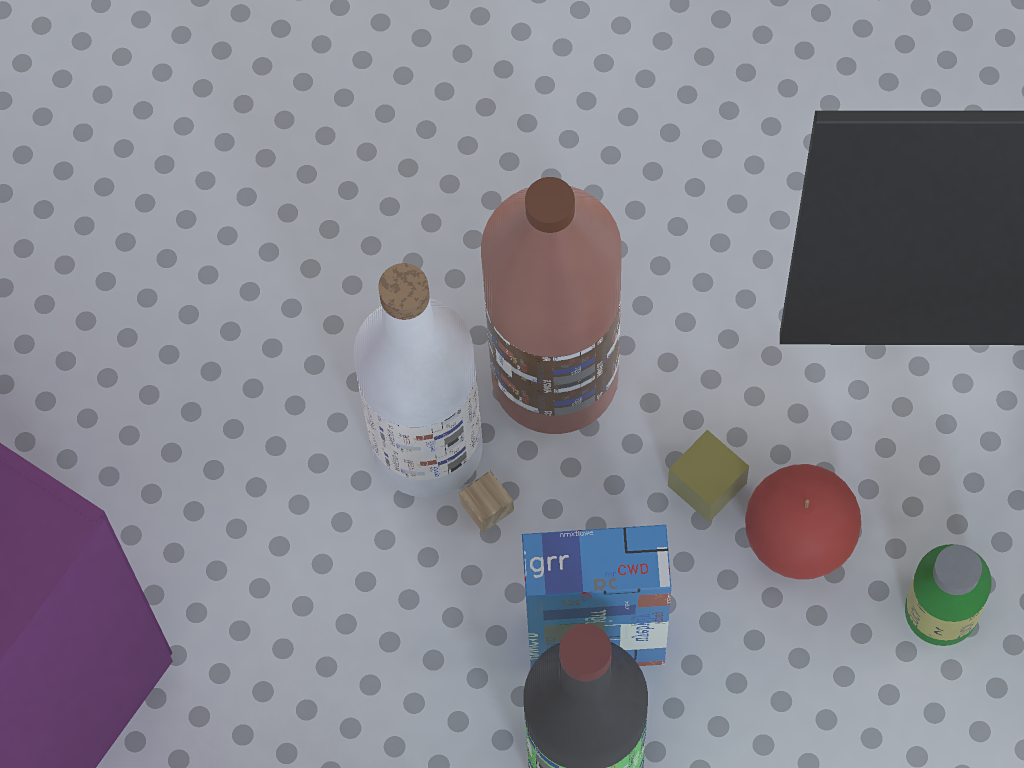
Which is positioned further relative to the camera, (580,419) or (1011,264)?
(580,419)

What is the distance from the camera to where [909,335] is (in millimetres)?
2097

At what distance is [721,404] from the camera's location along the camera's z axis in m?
2.211

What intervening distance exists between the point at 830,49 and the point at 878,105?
5.5 cm

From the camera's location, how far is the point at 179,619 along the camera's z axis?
2.169m

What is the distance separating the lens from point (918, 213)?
190.1 cm

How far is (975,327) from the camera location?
208.1 cm

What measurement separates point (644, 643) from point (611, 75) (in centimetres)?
43.9

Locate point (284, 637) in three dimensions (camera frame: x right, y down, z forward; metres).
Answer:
(-0.153, 0.171, 2.163)

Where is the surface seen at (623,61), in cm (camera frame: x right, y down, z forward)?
(8.0, -23.1, 229.9)

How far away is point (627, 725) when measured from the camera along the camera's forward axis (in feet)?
6.347

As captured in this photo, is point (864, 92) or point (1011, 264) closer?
point (1011, 264)

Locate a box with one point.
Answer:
[600,587]

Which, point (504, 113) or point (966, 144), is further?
point (504, 113)

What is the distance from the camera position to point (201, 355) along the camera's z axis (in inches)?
87.86

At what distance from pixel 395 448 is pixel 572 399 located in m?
0.127

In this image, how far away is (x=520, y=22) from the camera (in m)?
2.311

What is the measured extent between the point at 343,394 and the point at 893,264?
17.08 inches
